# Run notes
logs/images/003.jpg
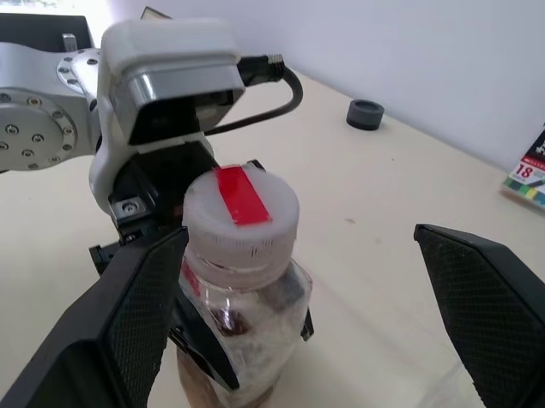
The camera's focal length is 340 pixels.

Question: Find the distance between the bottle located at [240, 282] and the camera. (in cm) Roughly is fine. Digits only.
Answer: 12

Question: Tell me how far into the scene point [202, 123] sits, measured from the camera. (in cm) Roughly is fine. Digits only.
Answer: 15

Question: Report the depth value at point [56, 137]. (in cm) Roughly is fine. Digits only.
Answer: 20

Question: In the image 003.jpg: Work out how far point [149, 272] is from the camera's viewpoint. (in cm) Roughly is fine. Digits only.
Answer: 7

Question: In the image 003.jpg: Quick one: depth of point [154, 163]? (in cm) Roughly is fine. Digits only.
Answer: 16

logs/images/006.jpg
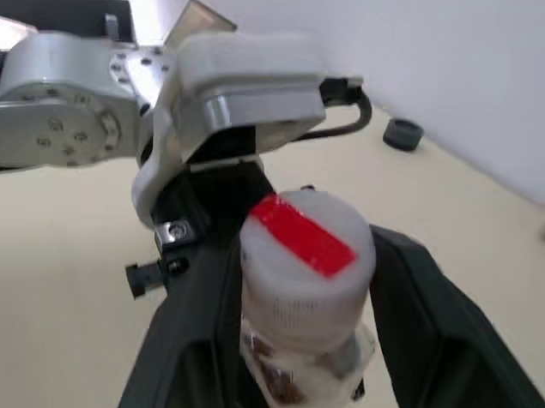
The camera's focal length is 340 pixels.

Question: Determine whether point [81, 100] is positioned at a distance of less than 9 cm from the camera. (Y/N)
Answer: N

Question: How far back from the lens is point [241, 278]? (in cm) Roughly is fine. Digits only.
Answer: 8

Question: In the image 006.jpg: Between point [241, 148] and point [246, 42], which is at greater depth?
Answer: point [241, 148]

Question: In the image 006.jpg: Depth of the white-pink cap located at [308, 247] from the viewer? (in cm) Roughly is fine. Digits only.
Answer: 9

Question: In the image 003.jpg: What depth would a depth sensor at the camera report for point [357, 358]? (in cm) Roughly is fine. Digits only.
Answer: 27

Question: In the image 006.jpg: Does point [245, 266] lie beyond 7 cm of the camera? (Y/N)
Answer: Y

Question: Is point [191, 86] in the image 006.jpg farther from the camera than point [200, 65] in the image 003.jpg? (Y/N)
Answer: N

